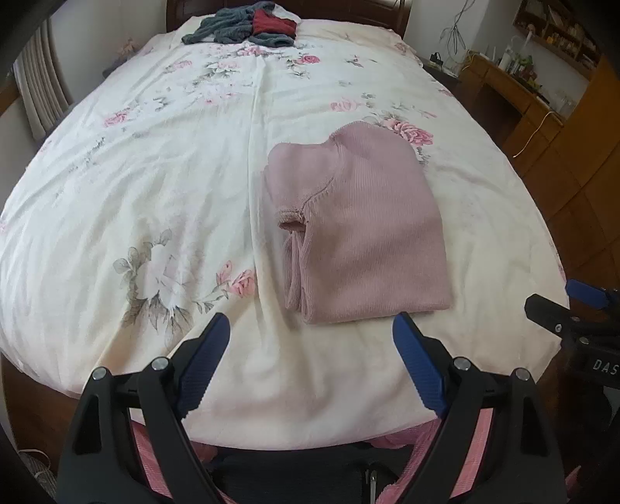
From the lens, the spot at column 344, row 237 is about 265 mm away.
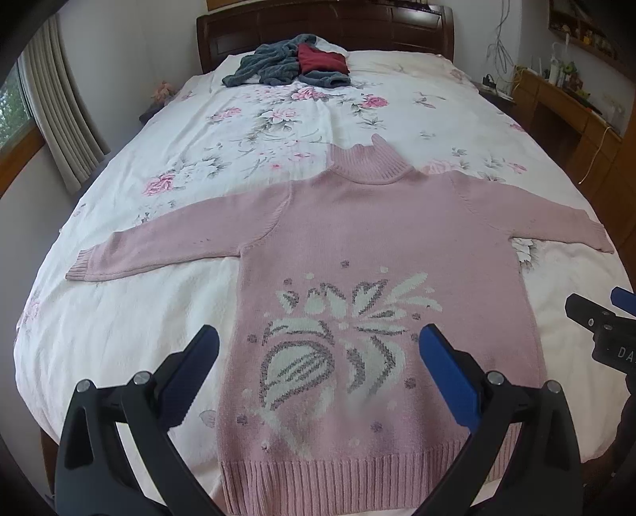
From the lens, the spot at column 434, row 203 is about 397 mm away.
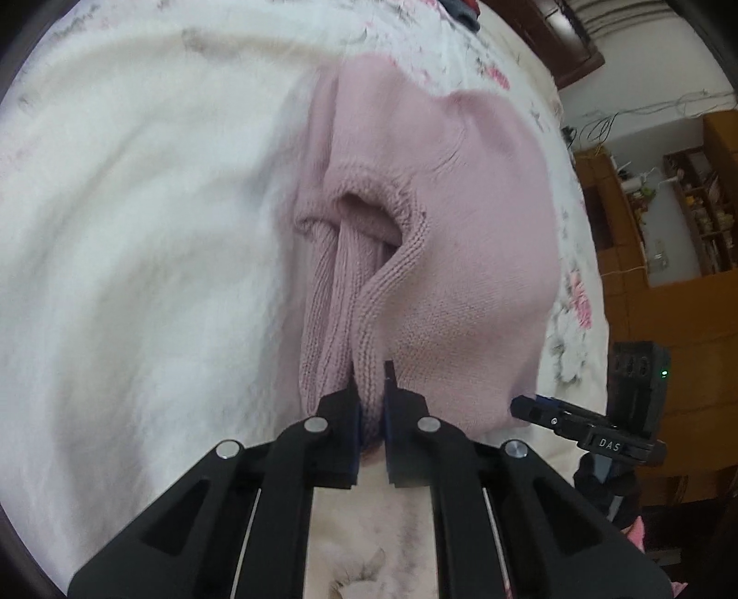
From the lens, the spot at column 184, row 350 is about 88 mm away.
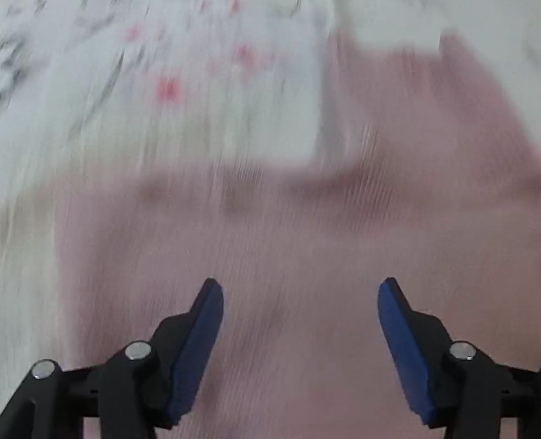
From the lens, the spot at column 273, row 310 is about 169 mm away.
